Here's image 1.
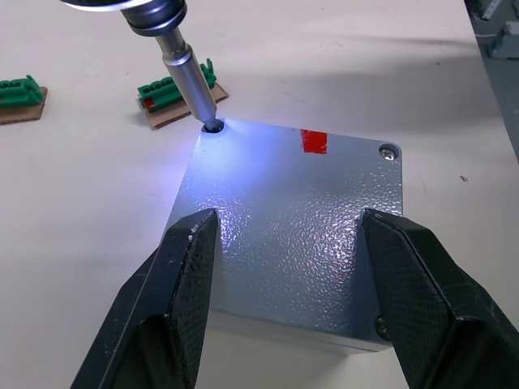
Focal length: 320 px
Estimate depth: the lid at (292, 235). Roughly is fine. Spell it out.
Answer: Ninety-nine millimetres
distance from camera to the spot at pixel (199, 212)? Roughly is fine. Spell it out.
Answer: Ninety millimetres
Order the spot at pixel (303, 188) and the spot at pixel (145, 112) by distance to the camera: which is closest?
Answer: The spot at pixel (303, 188)
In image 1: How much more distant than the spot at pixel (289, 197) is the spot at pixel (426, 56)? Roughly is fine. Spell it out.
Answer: One hundred forty-two millimetres
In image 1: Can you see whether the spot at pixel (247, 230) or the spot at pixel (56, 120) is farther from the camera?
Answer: The spot at pixel (56, 120)
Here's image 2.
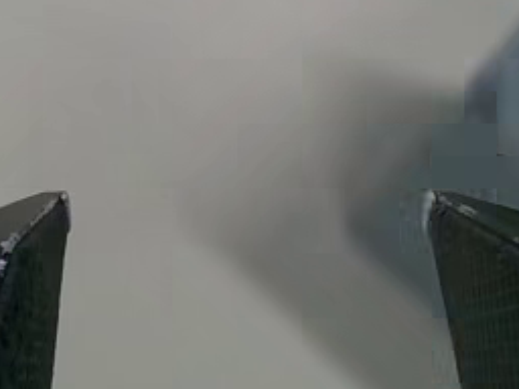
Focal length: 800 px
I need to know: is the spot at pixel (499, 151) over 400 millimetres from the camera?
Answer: No
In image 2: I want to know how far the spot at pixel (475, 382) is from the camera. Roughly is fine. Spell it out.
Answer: Eighty-nine millimetres
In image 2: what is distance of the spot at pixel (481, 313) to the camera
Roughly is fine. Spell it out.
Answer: Eighty-eight millimetres
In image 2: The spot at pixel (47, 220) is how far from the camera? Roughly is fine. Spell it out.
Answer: Eighty-four millimetres
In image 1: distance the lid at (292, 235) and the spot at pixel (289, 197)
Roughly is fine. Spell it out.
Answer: Fourteen millimetres
